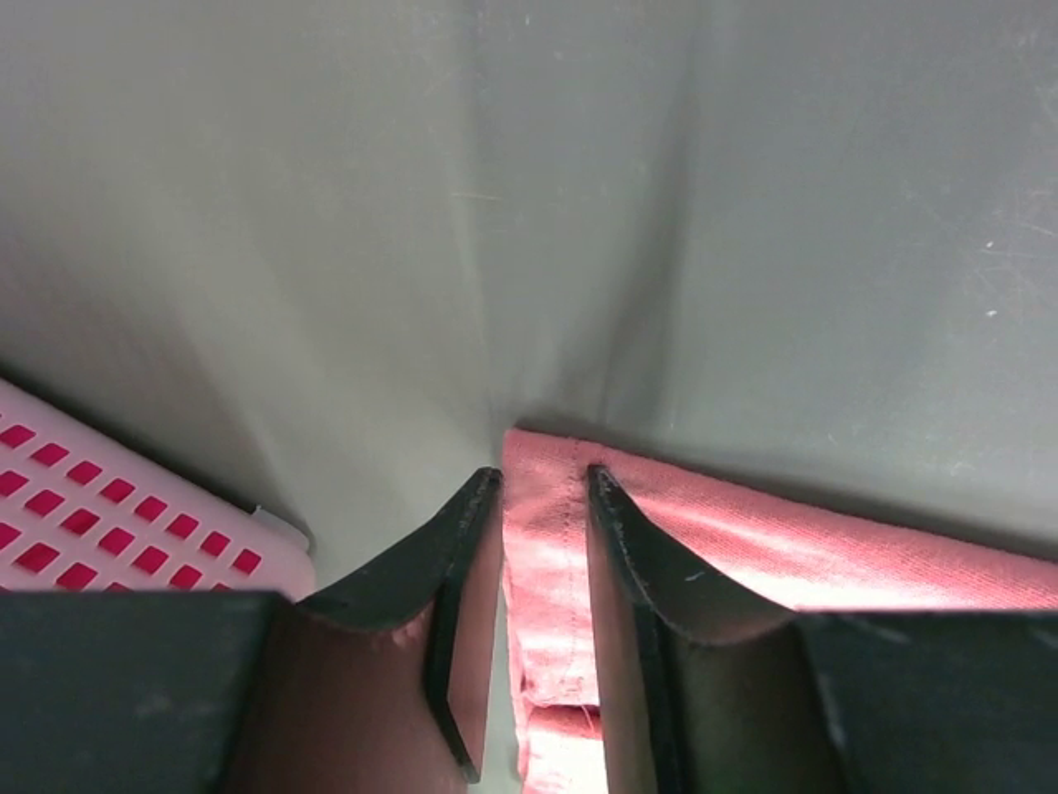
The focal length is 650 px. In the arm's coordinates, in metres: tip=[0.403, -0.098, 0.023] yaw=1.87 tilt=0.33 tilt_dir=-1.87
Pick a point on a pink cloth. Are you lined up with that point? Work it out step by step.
Pink cloth: at (810, 558)
Spot straight below the gripper: (543, 477)
Offset right in the image ≈ 0.061 m
Offset up in the image ≈ -0.006 m
Image right, in the arm's axes = (cos(yaw), sin(yaw)) = (cos(1.87), sin(1.87)) = (-0.295, 0.956)
Image up, in the arm's axes = (-sin(yaw), cos(yaw)) = (-0.956, -0.295)
Move = offset right × image right + offset up × image up = 0.061 × (-0.295, 0.956) + (-0.006) × (-0.956, -0.295) = (-0.012, 0.060) m
New position = tip + move = (0.403, -0.098) + (-0.012, 0.060) = (0.391, -0.038) m
Length of the move = √((-0.012)² + 0.060²) = 0.061 m
Lined up (within 0.02 m)? 0.061 ≥ 0.02, so no
